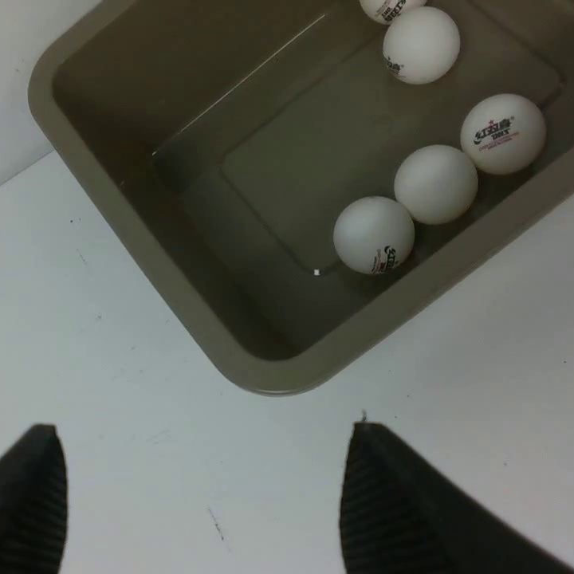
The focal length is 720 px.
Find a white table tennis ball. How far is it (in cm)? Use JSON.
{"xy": [505, 124], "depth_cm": 35.4}
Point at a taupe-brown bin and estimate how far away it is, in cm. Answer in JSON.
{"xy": [228, 116], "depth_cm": 43.0}
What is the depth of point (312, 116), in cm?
41.7
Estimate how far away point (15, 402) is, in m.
0.41
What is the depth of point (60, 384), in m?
0.41
